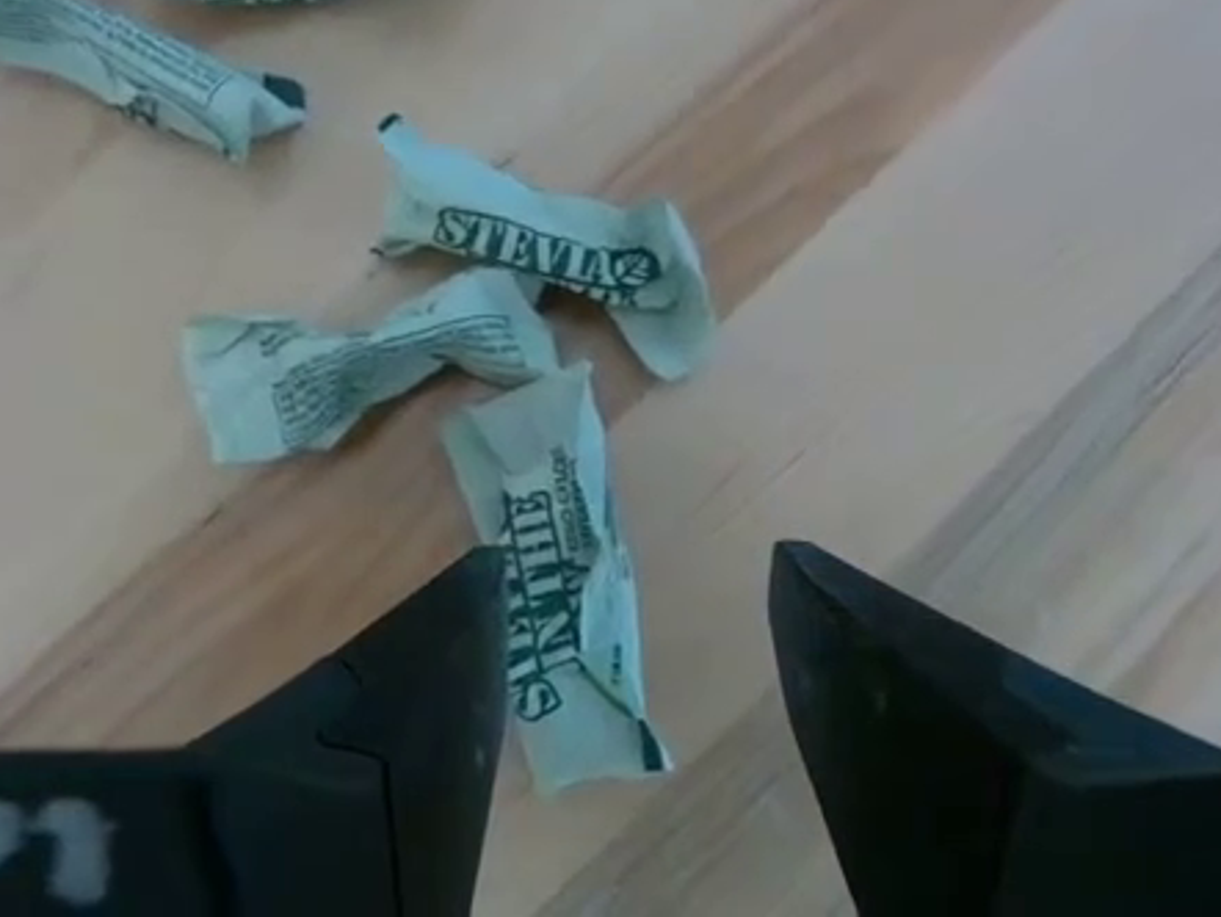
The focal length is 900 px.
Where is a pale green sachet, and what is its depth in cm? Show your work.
Pixel: (12, 20)
Edge pixels: (92, 91), (122, 17)
Apparent span = √((122 − 92)² + (91 − 17)²) = 80 px
Physical span ≈ 1.2 cm
Depth = focal length × physical span ÷ apparent span = 900 × 1.2 ÷ 80 = 13.5 cm
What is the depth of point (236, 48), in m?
0.14
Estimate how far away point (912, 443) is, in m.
0.14
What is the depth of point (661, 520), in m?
0.14
